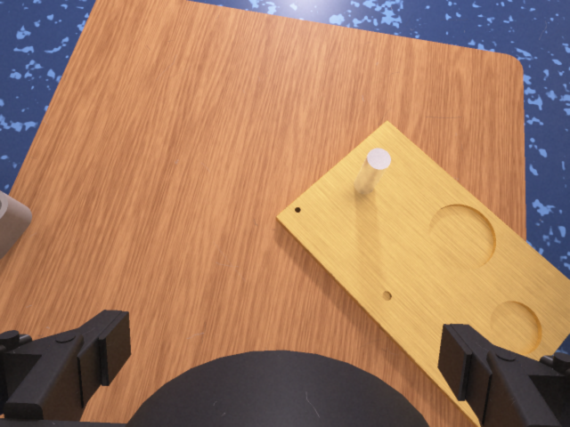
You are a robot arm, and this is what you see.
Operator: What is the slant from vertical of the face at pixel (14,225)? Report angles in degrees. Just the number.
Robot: 0
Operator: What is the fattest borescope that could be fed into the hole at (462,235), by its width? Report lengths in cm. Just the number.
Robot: 5
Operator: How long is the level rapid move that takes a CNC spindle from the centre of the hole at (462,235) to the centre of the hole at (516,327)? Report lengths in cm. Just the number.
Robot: 7
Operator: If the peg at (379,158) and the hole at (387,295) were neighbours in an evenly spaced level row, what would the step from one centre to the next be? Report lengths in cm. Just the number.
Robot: 8
